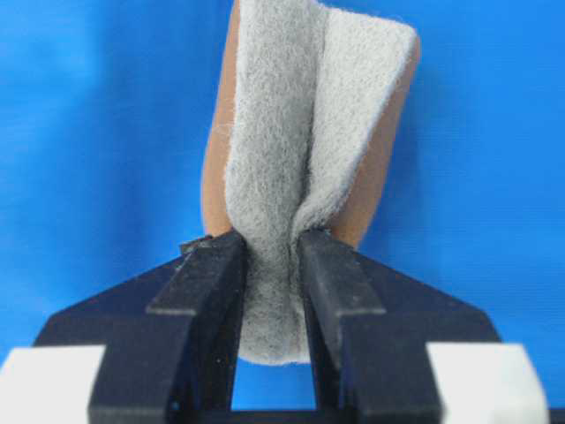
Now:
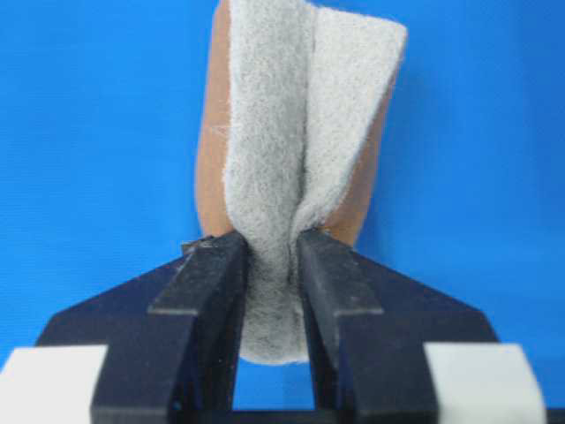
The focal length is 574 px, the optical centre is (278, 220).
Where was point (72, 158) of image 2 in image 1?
hidden
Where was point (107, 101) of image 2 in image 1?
hidden
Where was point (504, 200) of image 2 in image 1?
out of view
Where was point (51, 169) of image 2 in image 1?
hidden
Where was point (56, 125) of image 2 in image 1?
hidden
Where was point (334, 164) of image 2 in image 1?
moved
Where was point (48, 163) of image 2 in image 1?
hidden
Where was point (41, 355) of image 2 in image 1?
on the gripper
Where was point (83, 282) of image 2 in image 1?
hidden
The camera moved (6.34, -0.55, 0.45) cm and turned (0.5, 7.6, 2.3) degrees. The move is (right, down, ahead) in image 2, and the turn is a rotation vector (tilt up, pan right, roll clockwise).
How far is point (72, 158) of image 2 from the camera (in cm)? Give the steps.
In image 1: hidden, so can't triangulate
Depth ≈ 18.4 cm
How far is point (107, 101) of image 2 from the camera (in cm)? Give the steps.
In image 1: hidden, so can't triangulate
Depth ≈ 18.6 cm
